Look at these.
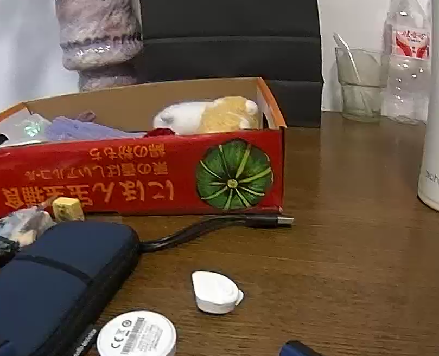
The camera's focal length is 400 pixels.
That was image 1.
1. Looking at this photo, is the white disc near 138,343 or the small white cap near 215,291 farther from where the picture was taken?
the small white cap
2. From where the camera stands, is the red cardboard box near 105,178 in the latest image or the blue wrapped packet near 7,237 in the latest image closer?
the blue wrapped packet
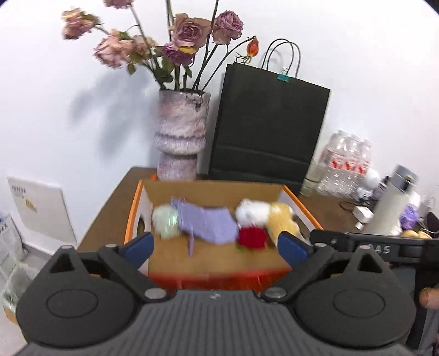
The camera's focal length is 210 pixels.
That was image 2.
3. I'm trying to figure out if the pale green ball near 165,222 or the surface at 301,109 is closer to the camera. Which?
the pale green ball near 165,222
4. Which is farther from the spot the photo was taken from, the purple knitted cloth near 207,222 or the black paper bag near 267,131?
the black paper bag
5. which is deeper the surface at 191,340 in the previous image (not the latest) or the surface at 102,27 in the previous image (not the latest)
the surface at 102,27 in the previous image (not the latest)
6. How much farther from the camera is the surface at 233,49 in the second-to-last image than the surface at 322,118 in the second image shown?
110 mm
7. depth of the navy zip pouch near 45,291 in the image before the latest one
about 191 mm
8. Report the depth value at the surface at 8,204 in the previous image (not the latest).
about 320 mm
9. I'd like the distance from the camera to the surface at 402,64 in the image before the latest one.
about 546 mm
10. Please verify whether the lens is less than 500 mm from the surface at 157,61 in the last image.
yes
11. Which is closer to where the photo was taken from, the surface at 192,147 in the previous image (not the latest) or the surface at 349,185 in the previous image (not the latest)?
the surface at 192,147 in the previous image (not the latest)
